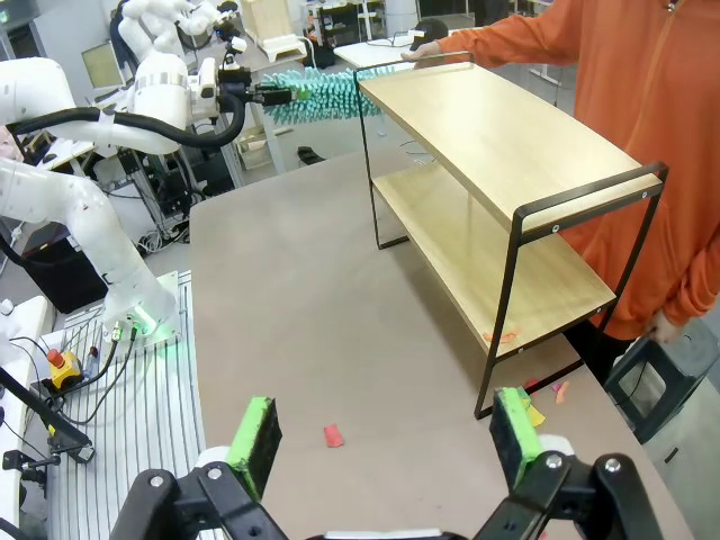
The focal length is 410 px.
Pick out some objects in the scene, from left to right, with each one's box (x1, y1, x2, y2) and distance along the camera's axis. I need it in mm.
red paper scrap: [324, 424, 344, 448]; 549 mm
yellow paper scrap: [528, 405, 546, 428]; 517 mm
gray plastic stool: [605, 318, 720, 443]; 959 mm

